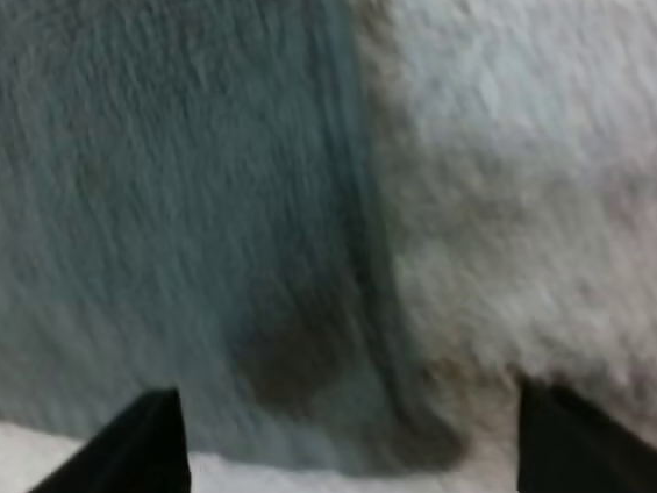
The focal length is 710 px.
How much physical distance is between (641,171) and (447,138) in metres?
0.026

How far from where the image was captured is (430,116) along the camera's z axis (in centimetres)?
10.3

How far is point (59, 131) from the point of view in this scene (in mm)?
144

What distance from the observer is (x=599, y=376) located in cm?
10.5

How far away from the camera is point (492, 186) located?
102mm

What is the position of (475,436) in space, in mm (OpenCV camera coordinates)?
(25, 32, 121)

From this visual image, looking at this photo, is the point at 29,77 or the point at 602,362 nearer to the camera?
the point at 602,362

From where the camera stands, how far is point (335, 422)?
0.136m

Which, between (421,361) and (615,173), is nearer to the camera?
(615,173)

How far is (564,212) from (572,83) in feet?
0.058

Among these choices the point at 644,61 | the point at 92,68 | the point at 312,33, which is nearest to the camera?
the point at 644,61

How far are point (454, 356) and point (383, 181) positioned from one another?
1.23 inches

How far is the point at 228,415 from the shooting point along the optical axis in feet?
0.498

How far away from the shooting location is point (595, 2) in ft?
0.284

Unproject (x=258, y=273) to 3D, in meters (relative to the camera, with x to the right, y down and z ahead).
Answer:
(-0.013, 0.005, 0.131)

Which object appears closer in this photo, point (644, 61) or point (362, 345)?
point (644, 61)

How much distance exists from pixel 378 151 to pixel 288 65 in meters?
0.020

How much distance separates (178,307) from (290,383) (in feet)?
0.094

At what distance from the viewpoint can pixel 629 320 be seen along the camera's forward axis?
0.327 feet

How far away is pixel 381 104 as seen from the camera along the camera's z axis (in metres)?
0.106

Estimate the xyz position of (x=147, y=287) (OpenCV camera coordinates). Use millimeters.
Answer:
(-38, 9, 149)

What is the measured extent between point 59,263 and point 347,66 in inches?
3.52

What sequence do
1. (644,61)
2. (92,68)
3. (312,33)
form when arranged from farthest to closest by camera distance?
(92,68), (312,33), (644,61)
